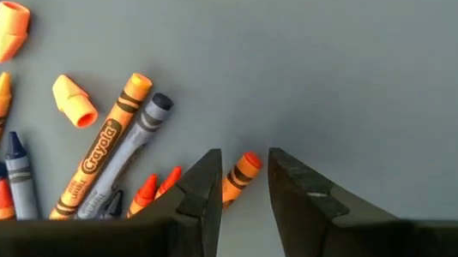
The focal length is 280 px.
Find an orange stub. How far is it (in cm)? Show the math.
Location: (74, 104)
Endpoints: (55, 83), (93, 122)
Span in the image = sqrt((93 - 55)**2 + (122 - 83)**2) = 54 px
Real span ~ 2.3 cm
Distance from the camera = focal length * real span / span in the image = 280 * 2.3 / 54 = 11.9 cm
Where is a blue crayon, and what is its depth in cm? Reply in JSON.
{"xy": [19, 167], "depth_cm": 12.7}
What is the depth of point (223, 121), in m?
0.109
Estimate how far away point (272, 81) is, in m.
0.102
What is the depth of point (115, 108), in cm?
11.1
